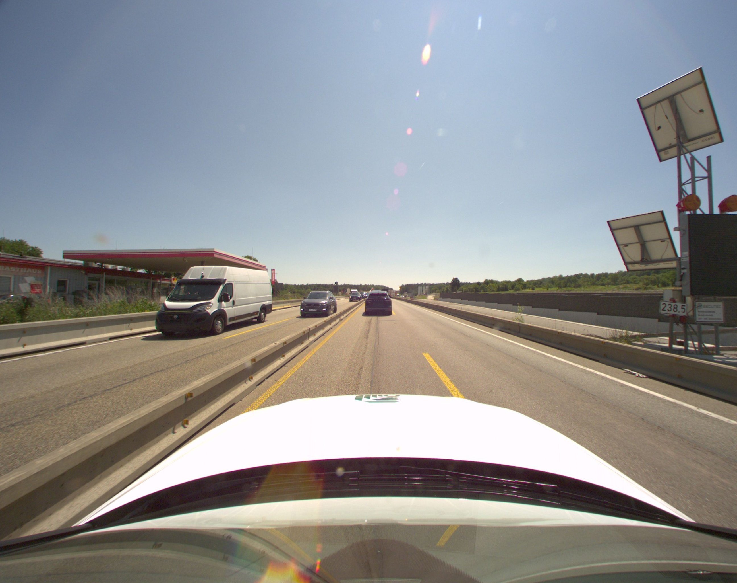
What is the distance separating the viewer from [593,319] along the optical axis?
46947 mm

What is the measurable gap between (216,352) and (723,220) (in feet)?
38.5

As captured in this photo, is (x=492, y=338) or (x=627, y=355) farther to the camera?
(x=492, y=338)

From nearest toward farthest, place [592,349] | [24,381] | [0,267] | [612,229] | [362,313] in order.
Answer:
[24,381]
[592,349]
[612,229]
[362,313]
[0,267]

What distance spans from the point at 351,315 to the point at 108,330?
1166 cm

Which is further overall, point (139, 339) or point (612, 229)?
point (139, 339)

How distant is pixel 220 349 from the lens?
7467mm

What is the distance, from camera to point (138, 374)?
209 inches

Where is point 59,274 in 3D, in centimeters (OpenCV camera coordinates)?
(-2946, -142, 2586)

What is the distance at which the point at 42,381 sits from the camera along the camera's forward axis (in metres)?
4.98

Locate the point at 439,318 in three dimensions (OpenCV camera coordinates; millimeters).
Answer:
(3874, 1656, 16335)

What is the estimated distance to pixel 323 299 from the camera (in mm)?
18220

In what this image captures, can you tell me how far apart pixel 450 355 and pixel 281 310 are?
65.8 ft

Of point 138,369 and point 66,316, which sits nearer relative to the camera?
point 138,369

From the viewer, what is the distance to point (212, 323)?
1010 cm

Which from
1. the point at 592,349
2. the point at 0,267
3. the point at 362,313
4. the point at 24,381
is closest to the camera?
the point at 24,381

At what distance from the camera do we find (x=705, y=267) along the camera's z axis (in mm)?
5569

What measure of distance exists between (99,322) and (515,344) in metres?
13.2

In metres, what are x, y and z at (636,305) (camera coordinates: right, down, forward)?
(37.45, 2.13, 39.36)

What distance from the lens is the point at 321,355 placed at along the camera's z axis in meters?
6.61

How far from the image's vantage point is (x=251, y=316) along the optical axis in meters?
13.0

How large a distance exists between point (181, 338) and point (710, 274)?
14048 millimetres

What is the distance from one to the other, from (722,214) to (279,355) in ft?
31.3
